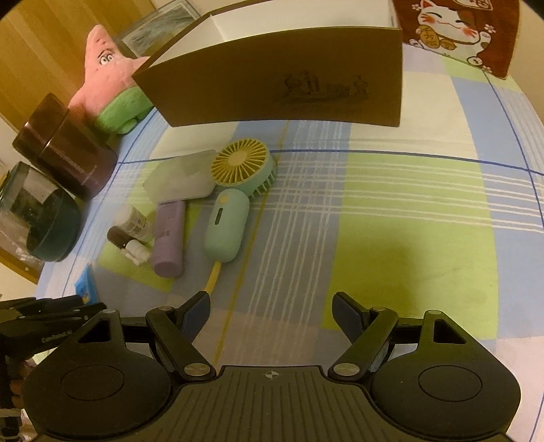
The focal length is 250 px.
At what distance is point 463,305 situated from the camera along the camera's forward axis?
0.485ft

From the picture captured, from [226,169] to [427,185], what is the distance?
19.2 centimetres

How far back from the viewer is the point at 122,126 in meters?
0.396

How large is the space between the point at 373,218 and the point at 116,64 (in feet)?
1.604

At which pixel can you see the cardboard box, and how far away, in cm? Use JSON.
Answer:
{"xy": [282, 75], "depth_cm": 22.4}

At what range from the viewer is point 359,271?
18.9 cm

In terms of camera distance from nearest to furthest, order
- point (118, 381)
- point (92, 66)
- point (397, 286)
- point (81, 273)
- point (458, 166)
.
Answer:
point (118, 381) < point (397, 286) < point (458, 166) < point (81, 273) < point (92, 66)

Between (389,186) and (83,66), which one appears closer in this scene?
(389,186)

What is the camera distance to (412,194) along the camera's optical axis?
20.1cm

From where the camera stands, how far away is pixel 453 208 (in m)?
0.182

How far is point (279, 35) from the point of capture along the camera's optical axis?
0.177 metres

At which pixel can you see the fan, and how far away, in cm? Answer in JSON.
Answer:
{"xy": [243, 168], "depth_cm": 23.2}

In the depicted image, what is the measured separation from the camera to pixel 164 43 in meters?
0.441

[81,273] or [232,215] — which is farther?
[81,273]

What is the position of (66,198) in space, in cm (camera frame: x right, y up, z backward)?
(-32.7, 5.9, -30.7)

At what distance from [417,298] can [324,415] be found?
0.157 m

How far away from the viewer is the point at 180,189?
0.286m

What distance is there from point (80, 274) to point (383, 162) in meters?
0.412

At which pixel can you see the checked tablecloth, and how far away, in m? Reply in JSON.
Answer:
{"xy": [408, 211], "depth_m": 0.196}

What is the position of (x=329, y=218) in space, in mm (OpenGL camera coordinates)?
(51, 15, -217)
